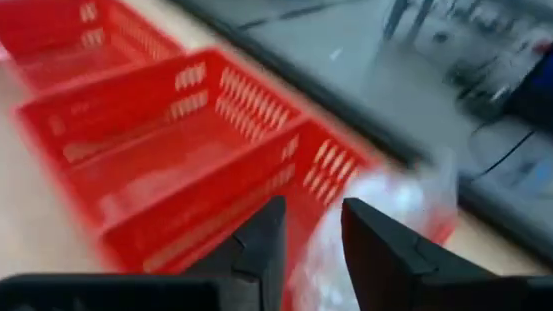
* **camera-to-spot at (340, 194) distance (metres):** 0.21
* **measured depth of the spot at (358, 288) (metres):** 0.09
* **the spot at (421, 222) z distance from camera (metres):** 0.18
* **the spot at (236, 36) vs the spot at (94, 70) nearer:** spot at (94, 70)
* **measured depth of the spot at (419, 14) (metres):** 2.71
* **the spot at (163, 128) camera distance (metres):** 0.27
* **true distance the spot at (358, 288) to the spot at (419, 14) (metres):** 3.14
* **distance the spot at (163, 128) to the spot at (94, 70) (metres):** 0.11
